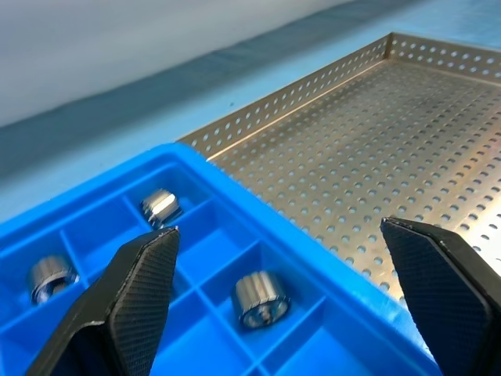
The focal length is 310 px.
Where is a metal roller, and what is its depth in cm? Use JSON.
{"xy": [261, 303], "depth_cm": 17.9}
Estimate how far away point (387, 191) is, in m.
0.29
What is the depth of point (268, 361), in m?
0.16
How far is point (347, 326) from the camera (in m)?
0.17
